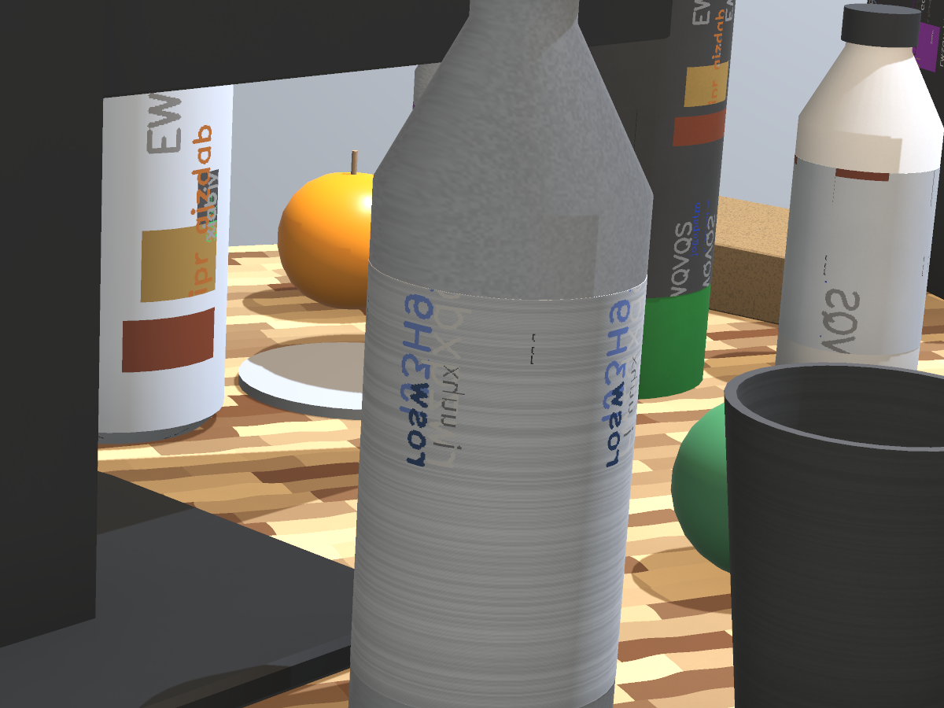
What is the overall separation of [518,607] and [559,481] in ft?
0.11

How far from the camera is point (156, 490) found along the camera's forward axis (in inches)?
30.15

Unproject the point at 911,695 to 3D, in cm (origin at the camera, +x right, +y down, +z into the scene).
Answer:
(10.5, 8.2, 56.3)

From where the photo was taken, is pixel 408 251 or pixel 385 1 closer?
pixel 408 251

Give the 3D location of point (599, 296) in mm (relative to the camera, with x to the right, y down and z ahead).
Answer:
(30, -14, 551)

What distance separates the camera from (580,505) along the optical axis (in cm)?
56.4

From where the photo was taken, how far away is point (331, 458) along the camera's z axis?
2.653ft

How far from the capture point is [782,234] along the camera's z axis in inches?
41.72

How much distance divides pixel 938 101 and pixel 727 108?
2681 millimetres

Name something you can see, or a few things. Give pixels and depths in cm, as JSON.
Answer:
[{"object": "bottle", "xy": [862, 201], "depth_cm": 90.8}]

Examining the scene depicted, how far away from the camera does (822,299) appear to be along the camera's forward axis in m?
0.92

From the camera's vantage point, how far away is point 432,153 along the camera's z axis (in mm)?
548

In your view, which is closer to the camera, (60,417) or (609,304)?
(609,304)

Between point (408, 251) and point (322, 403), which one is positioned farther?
point (322, 403)

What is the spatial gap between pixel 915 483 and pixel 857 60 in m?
0.40

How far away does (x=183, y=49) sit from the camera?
64.6 cm

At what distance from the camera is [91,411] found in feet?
2.02

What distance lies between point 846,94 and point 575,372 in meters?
0.39
